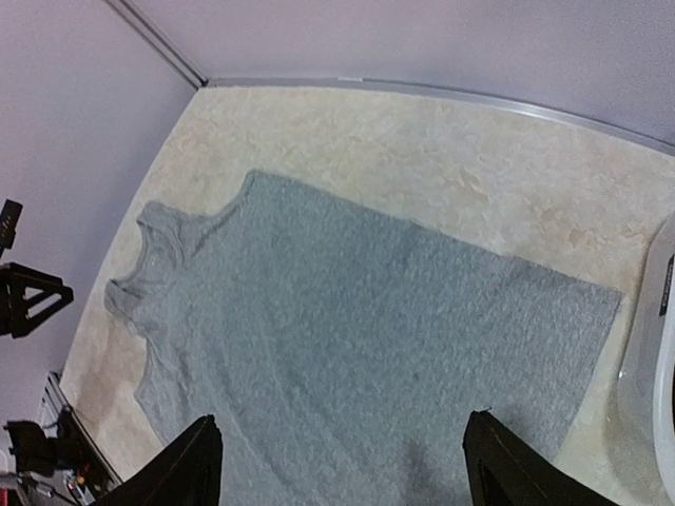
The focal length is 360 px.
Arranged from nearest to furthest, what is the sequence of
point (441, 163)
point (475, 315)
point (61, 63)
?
point (475, 315) < point (441, 163) < point (61, 63)

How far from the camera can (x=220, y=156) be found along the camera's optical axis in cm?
55.6

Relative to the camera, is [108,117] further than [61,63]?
Yes

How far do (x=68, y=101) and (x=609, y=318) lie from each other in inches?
33.38

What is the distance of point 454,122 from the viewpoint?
1.343 ft

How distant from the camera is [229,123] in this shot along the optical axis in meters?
0.582

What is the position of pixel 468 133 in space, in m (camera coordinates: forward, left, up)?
(0.397, -0.155, 0.142)

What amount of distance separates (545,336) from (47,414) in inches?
35.95

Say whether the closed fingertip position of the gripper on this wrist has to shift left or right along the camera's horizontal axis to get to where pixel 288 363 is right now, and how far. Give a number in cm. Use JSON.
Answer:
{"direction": "left", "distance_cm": 5.8}

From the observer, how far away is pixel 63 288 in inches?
12.59

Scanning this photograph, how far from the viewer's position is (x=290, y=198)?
0.465 meters

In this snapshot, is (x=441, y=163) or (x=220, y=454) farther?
(x=441, y=163)

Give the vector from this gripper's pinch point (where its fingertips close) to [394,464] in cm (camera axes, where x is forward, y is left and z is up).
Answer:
(21.2, -5.3, -15.3)

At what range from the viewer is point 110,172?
0.608 metres

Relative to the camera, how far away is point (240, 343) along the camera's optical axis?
41.8 centimetres

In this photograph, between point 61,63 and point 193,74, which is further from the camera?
point 193,74

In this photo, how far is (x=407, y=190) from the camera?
40.3 centimetres

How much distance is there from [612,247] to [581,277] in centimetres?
4.9

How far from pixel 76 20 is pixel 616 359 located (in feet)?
3.007

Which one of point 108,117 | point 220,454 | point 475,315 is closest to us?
point 220,454

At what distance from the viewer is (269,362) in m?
0.394

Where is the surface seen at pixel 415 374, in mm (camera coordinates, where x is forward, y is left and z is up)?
(330, -73, -119)

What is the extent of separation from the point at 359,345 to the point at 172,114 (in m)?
0.645

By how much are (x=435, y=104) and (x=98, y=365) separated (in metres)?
0.682

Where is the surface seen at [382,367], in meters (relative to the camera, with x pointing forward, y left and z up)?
(0.345, -0.043, -0.115)

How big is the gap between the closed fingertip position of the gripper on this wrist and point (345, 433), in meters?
0.274

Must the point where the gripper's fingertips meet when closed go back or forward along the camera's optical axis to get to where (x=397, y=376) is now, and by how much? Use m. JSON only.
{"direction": "forward", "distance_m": 0.243}
